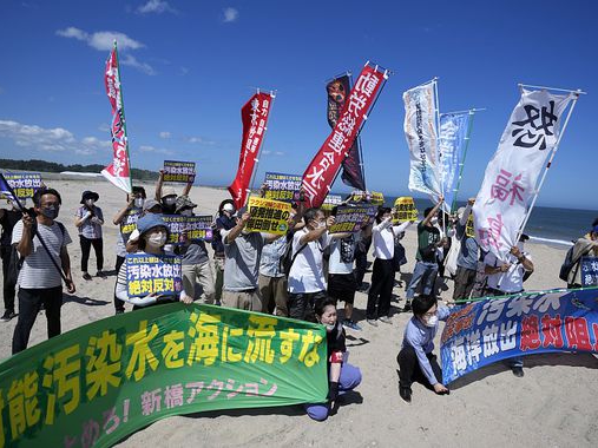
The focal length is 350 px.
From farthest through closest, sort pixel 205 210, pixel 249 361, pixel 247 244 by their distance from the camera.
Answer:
pixel 205 210 > pixel 247 244 > pixel 249 361

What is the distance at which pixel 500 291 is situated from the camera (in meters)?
6.02

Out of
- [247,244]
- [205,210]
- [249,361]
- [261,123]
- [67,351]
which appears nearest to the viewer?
[67,351]

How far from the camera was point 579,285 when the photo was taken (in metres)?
6.55

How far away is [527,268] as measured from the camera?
5339mm

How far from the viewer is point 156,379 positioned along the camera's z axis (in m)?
3.51

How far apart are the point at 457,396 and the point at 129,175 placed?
5.77m

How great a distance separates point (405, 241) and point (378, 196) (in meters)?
12.9

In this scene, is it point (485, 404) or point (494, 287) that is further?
point (494, 287)

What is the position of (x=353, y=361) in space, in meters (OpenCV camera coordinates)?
(0.84, 2.13, 5.44)

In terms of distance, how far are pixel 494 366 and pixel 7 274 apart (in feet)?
26.9

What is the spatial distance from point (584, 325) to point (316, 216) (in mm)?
4616

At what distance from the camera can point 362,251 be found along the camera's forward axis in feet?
28.6

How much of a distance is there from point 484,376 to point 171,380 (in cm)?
437

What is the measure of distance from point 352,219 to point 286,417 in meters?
2.99

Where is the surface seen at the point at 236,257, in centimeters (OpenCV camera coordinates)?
(-88, 47, 484)

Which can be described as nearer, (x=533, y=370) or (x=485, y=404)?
(x=485, y=404)

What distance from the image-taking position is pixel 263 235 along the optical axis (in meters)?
5.00

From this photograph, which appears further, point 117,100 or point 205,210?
point 205,210

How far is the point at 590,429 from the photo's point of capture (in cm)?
428

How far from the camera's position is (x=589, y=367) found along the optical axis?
226 inches

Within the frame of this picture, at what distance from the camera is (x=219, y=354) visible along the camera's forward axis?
3806 millimetres

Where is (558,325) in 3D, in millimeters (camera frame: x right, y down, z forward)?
(4029, 1587, 5544)
